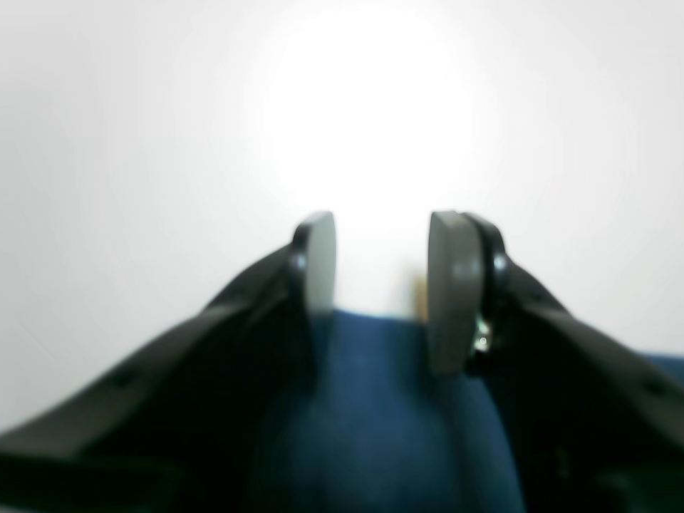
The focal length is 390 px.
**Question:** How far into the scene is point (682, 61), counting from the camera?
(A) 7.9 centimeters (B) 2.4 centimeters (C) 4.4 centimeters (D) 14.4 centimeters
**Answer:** D

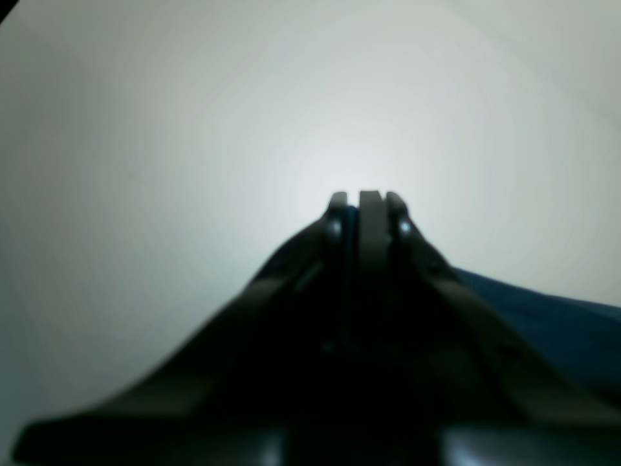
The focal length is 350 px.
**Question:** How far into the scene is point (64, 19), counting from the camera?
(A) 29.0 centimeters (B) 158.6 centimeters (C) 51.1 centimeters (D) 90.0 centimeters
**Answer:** A

